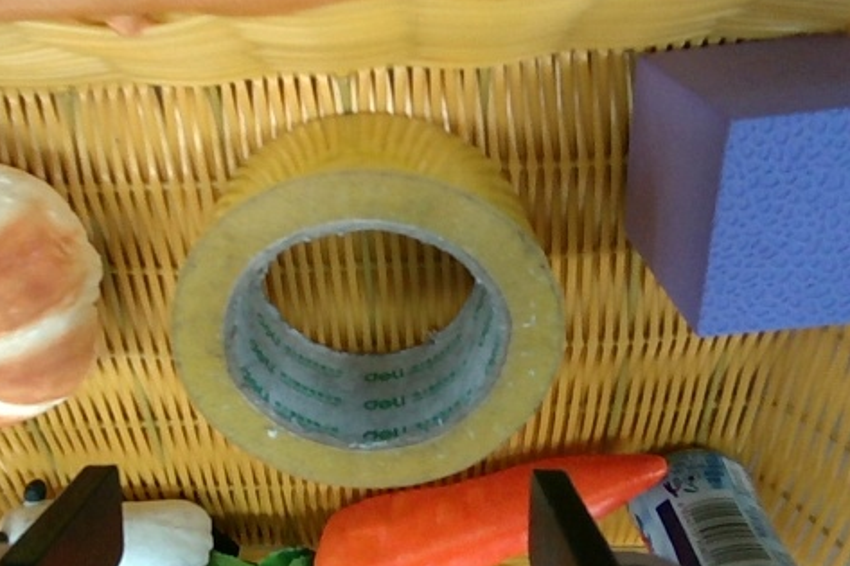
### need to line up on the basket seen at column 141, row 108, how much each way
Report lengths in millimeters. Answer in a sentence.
Correction is 62 millimetres to the left and 101 millimetres up.

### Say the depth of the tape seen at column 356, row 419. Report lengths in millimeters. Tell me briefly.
About 229 millimetres.

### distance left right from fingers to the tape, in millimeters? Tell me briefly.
6 millimetres to the right.

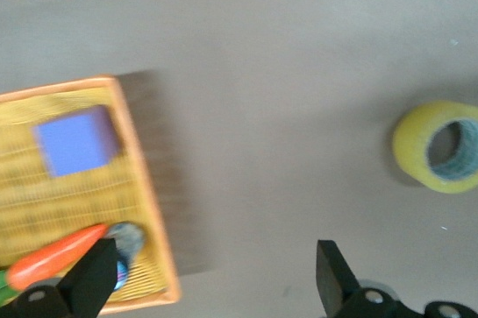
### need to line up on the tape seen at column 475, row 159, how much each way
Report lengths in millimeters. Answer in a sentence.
Correction is 302 millimetres to the right and 7 millimetres up.

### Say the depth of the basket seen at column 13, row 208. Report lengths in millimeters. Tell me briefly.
About 445 millimetres.

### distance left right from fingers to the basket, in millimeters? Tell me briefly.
287 millimetres to the left.

